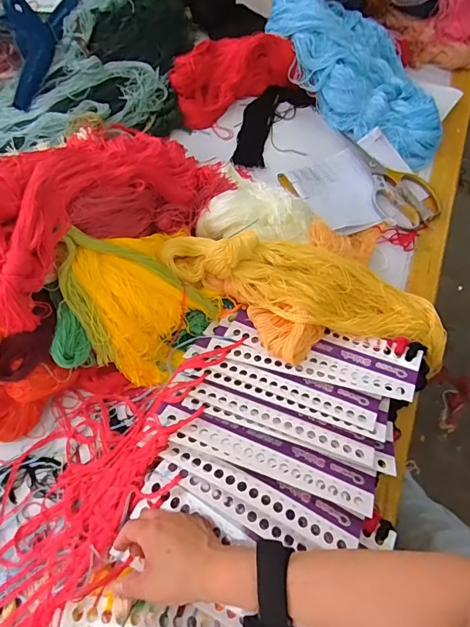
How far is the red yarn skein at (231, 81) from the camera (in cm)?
74.2
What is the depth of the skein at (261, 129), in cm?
72.3
